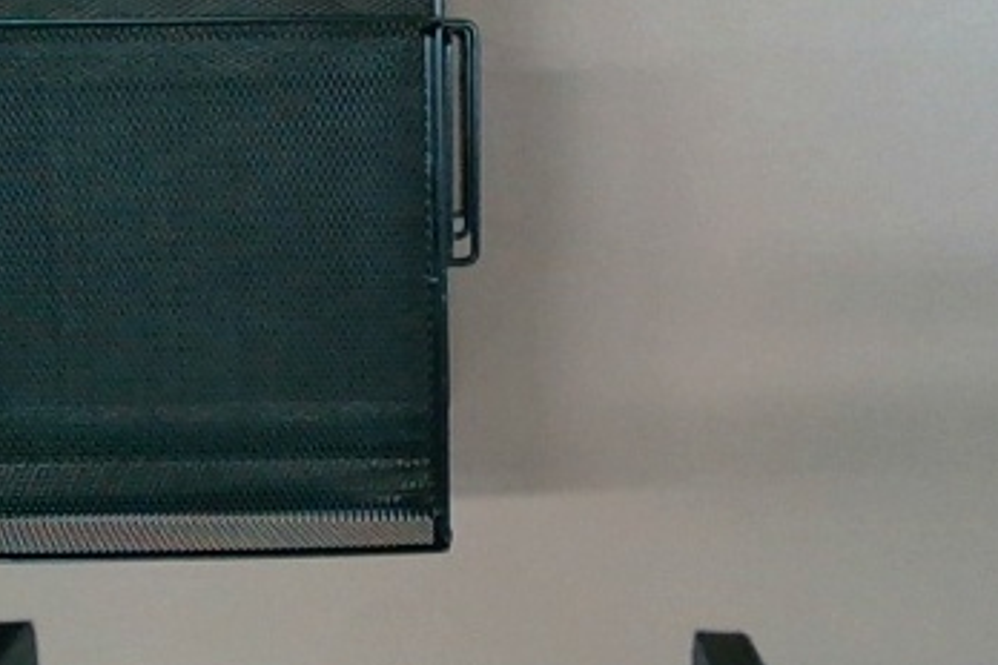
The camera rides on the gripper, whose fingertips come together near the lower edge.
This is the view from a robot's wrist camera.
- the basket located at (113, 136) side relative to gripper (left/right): left
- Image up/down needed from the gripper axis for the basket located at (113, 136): up
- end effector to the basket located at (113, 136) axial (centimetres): 38.3
